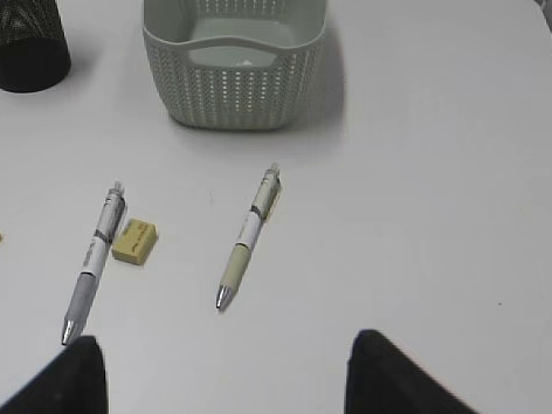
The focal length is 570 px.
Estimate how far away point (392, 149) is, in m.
0.489
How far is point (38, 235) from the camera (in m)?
0.430
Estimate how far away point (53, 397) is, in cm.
9.2
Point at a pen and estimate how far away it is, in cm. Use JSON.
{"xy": [270, 187], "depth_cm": 45.0}
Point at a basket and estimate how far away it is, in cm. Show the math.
Position in the image: (234, 63)
Opposite edges: (150, 64), (317, 64)
Size in the image = 317 - 150 = 167 px
Real size ≈ 13.3 cm
Distance = focal length × real size / size in the image = 570 × 13.3 / 167 = 45.4 cm
